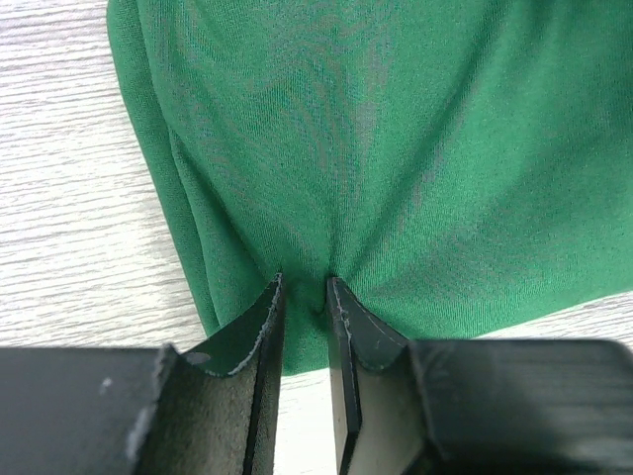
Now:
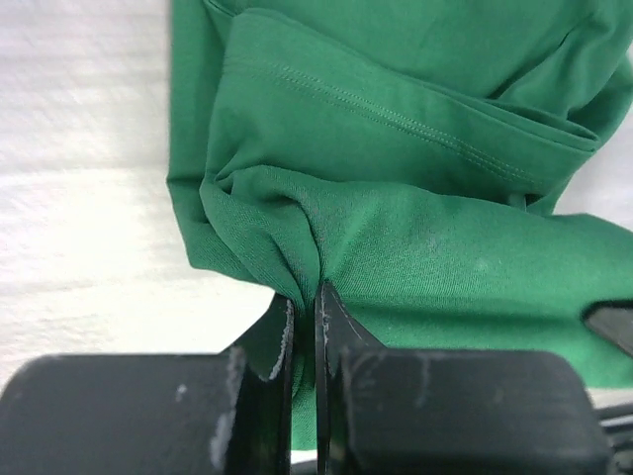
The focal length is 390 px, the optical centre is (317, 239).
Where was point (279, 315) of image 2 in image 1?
on the gripper
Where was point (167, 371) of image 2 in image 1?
on the gripper
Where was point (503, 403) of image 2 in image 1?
on the gripper
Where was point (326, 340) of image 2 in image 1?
on the gripper
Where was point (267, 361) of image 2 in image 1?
on the gripper
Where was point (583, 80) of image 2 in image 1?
out of view
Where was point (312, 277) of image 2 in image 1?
moved
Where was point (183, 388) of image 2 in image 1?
on the gripper
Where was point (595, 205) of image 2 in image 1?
out of view
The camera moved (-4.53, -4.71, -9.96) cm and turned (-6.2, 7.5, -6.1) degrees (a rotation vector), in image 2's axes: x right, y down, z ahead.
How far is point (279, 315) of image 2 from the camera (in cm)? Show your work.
In image 1: it moves with the camera, so can't triangulate
Depth ~ 10.6 cm
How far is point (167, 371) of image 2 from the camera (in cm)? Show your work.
In image 1: it moves with the camera, so can't triangulate
Depth ~ 3.3 cm
